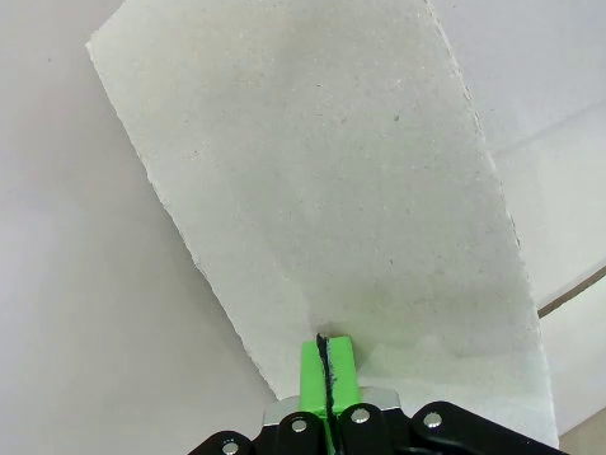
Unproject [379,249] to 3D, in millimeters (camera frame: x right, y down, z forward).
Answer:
(22, 6, 131)

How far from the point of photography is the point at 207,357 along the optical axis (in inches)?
9.20

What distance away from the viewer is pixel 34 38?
0.175 m

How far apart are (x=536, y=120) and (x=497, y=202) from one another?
124mm

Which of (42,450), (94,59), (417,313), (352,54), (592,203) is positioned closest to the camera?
(352,54)

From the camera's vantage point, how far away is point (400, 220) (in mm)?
121

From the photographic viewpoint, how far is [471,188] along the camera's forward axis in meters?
0.106

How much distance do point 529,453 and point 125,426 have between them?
24.4 cm

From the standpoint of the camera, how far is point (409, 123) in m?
0.107

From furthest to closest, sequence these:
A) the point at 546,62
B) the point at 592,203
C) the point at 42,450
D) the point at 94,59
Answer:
the point at 42,450 → the point at 592,203 → the point at 546,62 → the point at 94,59

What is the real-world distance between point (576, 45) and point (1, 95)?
0.926 feet

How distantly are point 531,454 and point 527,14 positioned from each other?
18.9 cm

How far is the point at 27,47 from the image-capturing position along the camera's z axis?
6.92 inches

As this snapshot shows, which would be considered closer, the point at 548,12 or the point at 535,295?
the point at 548,12

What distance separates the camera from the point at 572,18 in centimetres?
18.4

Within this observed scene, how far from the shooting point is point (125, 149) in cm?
19.6

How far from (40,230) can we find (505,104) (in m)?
0.235

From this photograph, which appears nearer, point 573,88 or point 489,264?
point 489,264

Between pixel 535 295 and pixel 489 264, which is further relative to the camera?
pixel 535 295

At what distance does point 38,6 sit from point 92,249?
12.1 centimetres

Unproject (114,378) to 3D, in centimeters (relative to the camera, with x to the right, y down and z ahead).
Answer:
(-10.6, 8.6, 23.7)

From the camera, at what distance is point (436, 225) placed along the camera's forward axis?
0.380 ft

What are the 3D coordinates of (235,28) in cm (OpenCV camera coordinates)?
(-1.9, -5.6, 12.1)
